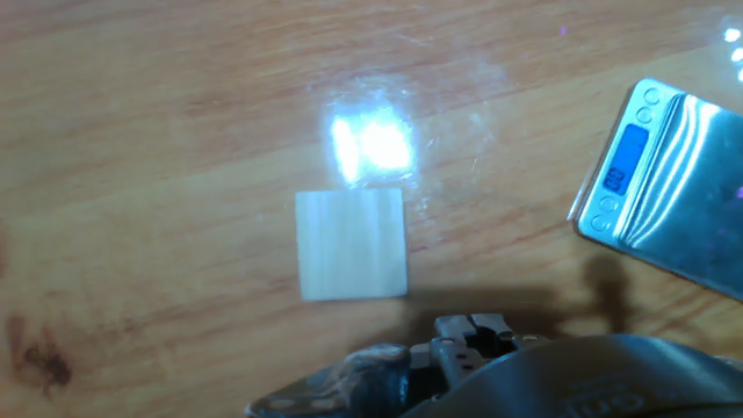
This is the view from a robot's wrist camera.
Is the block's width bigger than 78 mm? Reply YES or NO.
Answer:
NO
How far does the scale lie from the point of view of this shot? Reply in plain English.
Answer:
Roughly 323 mm from the viewpoint.
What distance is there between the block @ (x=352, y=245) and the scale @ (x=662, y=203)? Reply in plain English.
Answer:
That's roughly 193 mm.
